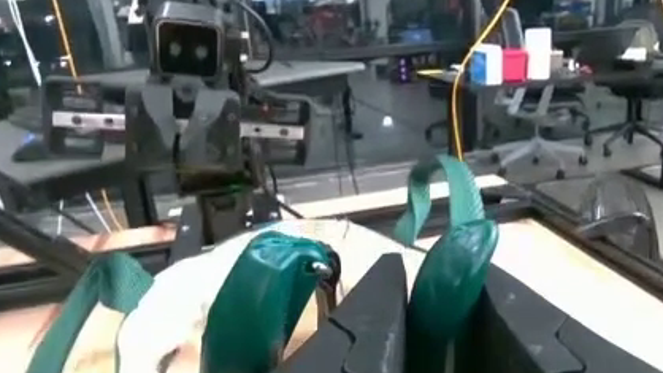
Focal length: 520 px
Which has more distance from the camera: point column 352, row 189 or point column 15, row 161?
point column 352, row 189
Which has more distance from the camera: point column 473, row 138 or point column 221, row 357?
point column 473, row 138
Which has more distance from the camera: point column 183, row 91 or point column 487, row 148?
point column 487, row 148
Point column 532, row 118 is how far from the camera? Answer in meters.
3.32
Roughly how far is point column 532, row 118 from point column 473, row 138 in the actual scene? Answer in meters.
0.42
